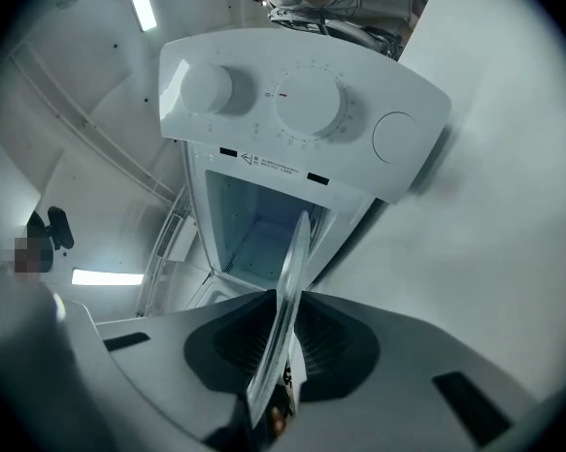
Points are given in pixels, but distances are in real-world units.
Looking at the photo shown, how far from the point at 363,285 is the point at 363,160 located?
0.12 m

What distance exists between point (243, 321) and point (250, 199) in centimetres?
39.3

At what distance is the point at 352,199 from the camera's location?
140mm

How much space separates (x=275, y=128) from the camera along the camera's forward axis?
0.09m

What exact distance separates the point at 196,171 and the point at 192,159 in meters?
0.02

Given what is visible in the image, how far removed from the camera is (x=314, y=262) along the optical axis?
0.727ft

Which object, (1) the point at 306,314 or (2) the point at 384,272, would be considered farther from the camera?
(2) the point at 384,272

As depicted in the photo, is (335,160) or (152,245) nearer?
(335,160)

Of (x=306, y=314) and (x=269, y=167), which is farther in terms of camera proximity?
(x=269, y=167)

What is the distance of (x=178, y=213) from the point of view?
2522mm

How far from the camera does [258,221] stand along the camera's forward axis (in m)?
0.52

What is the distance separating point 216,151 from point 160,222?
332.1 centimetres

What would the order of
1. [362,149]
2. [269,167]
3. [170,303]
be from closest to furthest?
[362,149] → [269,167] → [170,303]

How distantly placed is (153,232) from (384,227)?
3463mm

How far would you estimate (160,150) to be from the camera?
1.95 meters

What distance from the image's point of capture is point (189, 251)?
9.730 ft

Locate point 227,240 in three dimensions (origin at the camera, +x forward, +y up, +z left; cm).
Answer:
(34.1, -3.4, 13.4)

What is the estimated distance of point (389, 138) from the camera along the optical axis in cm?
7.4

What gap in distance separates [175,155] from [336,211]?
10.913ft

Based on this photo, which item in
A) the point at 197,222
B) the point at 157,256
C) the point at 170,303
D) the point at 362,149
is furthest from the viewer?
the point at 170,303

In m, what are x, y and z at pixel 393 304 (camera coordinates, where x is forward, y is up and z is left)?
(0.089, -0.061, -0.085)

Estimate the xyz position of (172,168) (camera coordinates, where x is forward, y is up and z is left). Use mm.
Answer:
(2344, 1124, 2169)

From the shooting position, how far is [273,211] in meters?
0.51
